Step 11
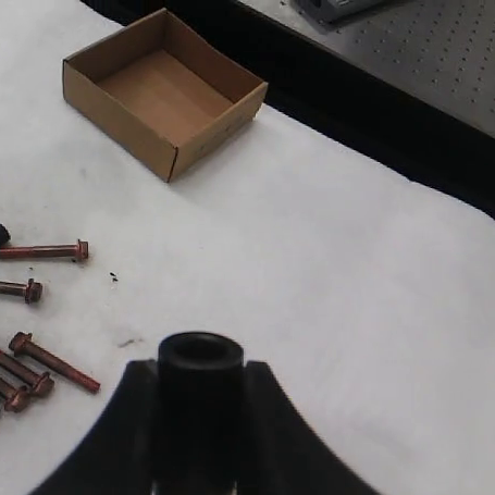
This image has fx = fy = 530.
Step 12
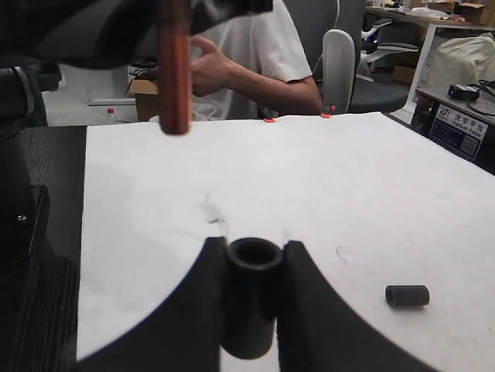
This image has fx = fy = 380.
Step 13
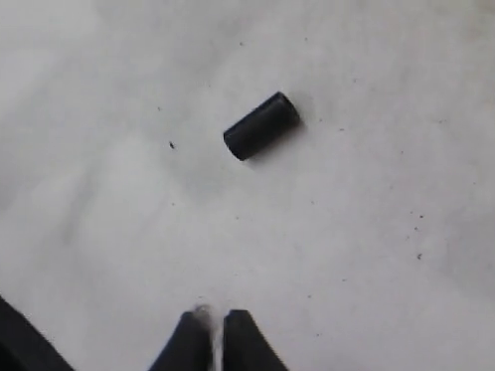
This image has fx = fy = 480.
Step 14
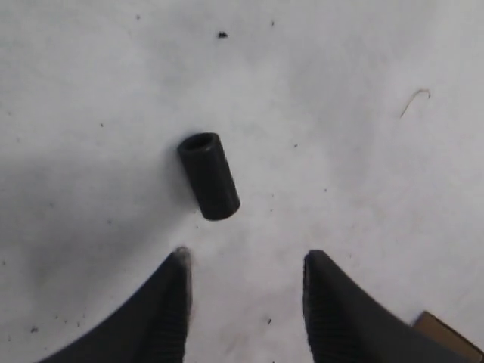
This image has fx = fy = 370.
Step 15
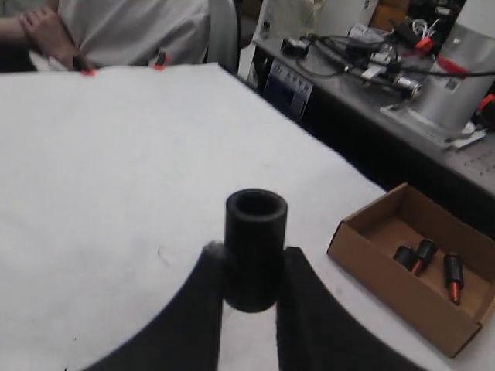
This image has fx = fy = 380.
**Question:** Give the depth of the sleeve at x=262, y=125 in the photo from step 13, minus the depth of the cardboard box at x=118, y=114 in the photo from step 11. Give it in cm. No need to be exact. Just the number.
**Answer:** -29

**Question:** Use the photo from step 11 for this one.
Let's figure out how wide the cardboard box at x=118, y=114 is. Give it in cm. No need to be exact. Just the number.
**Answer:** 16

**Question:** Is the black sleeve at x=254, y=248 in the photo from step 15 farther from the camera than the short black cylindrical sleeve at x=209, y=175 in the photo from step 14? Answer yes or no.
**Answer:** no

